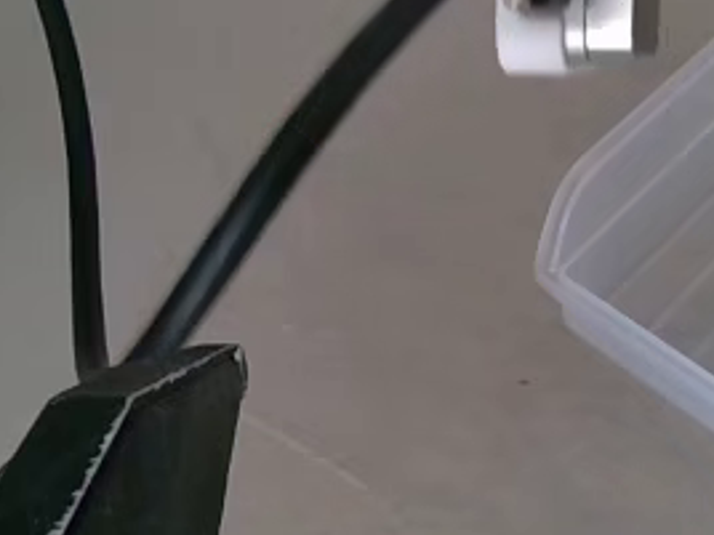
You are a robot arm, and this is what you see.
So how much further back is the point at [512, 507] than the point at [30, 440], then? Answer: Approximately 0.164 metres
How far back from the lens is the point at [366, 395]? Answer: Approximately 0.261 metres
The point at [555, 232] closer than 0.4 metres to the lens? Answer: Yep
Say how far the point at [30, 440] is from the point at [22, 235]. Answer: Approximately 0.240 metres
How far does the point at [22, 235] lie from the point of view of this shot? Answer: Approximately 0.304 metres
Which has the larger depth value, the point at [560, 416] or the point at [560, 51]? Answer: The point at [560, 416]
